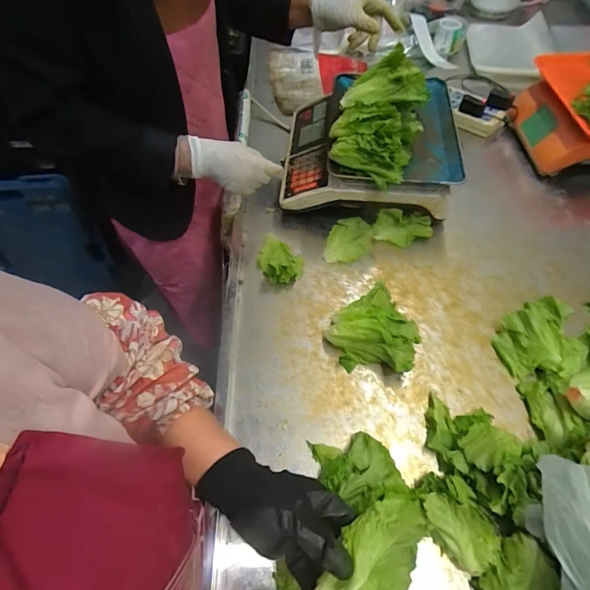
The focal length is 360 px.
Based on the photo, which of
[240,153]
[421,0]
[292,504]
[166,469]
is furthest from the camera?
[421,0]

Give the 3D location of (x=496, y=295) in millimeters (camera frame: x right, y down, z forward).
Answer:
(337, 1, 597)

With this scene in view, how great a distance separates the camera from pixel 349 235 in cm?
66.6

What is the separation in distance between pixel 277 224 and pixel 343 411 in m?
0.372

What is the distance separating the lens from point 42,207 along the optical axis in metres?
1.125

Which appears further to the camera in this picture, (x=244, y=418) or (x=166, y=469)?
(x=244, y=418)

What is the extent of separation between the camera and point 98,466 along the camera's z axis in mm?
205

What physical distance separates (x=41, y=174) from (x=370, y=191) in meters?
1.004

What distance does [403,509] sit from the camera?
0.324m

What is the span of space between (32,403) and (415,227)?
62.9 centimetres

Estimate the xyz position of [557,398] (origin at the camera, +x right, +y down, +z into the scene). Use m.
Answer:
(0.354, 0.140, 0.481)

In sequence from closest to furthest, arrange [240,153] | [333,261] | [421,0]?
1. [240,153]
2. [333,261]
3. [421,0]

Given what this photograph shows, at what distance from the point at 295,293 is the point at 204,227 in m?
0.275

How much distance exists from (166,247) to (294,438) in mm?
467

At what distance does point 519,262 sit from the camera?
641 mm

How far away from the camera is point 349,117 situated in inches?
22.93

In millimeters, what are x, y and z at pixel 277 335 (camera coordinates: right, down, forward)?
(-29, 66, 578)

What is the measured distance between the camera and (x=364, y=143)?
575mm

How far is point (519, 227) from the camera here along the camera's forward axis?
67.8 cm

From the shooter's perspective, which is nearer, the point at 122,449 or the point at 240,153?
the point at 122,449

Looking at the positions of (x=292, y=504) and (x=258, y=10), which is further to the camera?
(x=258, y=10)

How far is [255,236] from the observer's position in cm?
67.7

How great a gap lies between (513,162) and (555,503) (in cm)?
68.8
